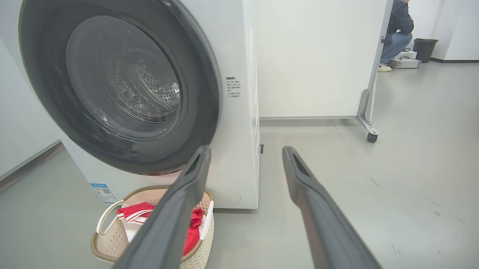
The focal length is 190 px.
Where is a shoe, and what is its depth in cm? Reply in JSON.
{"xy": [386, 69], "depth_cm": 186.3}
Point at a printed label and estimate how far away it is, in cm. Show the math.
Location: (233, 84)
Endpoints: (233, 76), (234, 97)
Apparent size = √((234 - 233)² + (97 - 76)²) = 21 px
True size ≈ 3.9 cm
Depth = focal length · true size / apparent size = 190 · 3.9 / 21 = 35.3 cm
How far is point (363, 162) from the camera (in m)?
0.707
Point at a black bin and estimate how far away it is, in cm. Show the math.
Location: (424, 45)
Endpoints: (412, 49), (432, 51)
Apparent size = √((432 - 412)² + (51 - 49)²) = 20 px
True size ≈ 21.3 cm
Depth = focal length · true size / apparent size = 190 · 21.3 / 20 = 202.3 cm
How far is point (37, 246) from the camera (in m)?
0.509
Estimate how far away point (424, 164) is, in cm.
65.7
